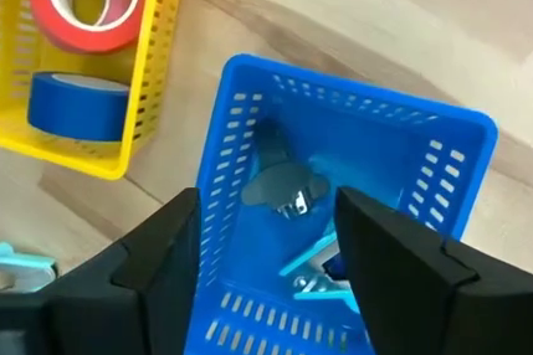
The gripper's remaining advance to be level with the blue basket near (230,155) is 9.6 cm.
The horizontal offset in the image from the tool tip to the blue basket near (230,155) is 1.5 cm left.
